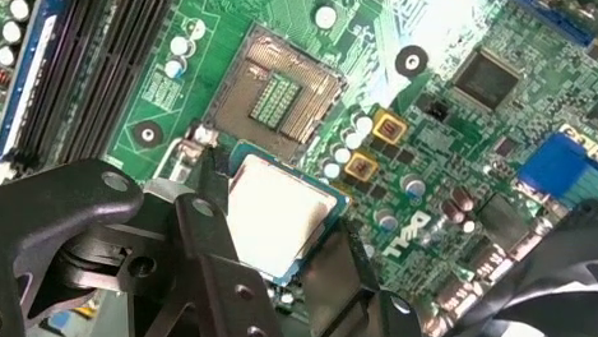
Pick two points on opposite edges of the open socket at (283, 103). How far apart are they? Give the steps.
Actual span ≈ 4.0 cm
Edge pixels: (229, 72), (318, 124)
Apparent span = sqrt((318 - 229)^2 + (124 - 72)^2) = 103 px
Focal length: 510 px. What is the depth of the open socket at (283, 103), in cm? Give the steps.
Depth = focal length * actual span / apparent span = 510 * 4.0 / 103 = 19.8 cm
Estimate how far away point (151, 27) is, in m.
0.18
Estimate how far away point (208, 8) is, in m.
0.18
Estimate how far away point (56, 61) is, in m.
0.18
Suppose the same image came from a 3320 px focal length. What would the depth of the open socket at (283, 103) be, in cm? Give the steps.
Depth = focal length * actual span / apparent span = 3320 * 4.0 / 103 = 128.9 cm
